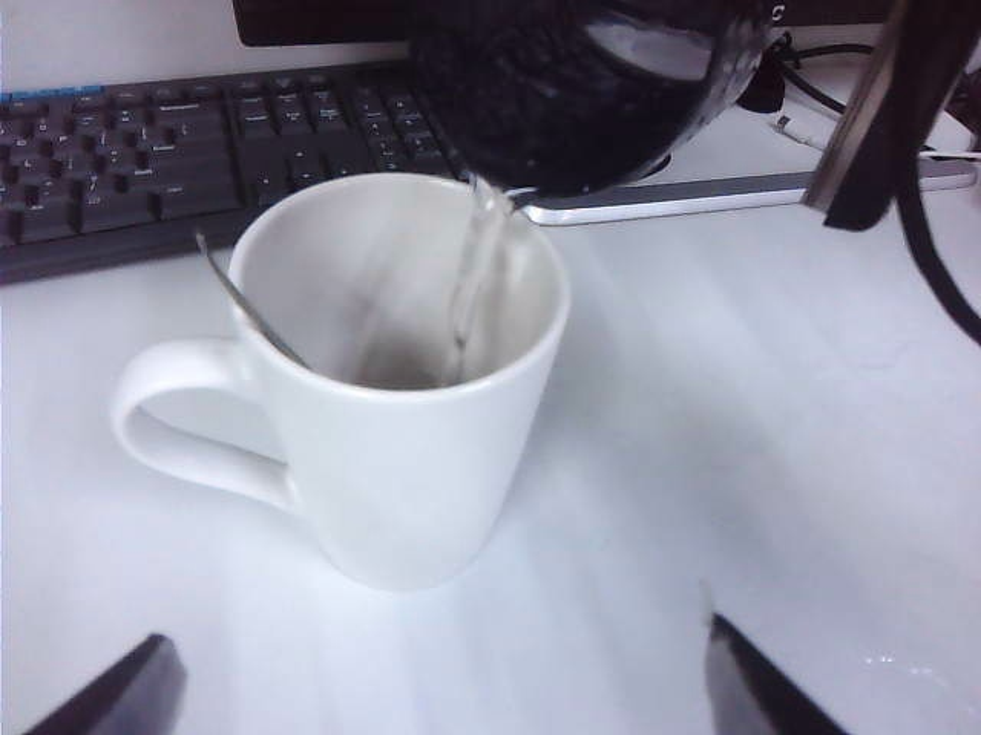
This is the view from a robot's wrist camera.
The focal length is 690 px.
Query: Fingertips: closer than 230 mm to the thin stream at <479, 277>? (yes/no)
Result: yes
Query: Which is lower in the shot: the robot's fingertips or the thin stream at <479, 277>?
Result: the robot's fingertips
